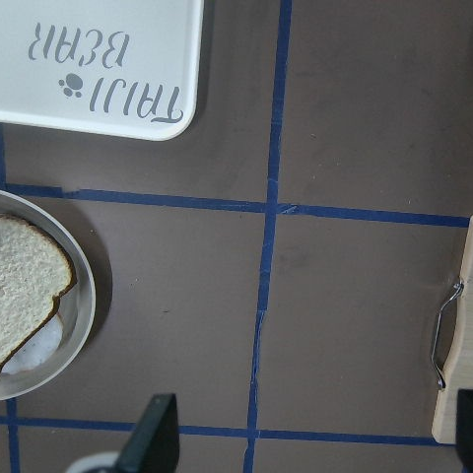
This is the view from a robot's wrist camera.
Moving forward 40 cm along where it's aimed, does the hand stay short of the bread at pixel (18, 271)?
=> No.
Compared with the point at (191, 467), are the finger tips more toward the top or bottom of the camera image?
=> Top.
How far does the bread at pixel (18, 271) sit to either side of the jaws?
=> Left by 24.9 cm.
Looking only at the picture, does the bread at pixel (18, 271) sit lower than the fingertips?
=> No.
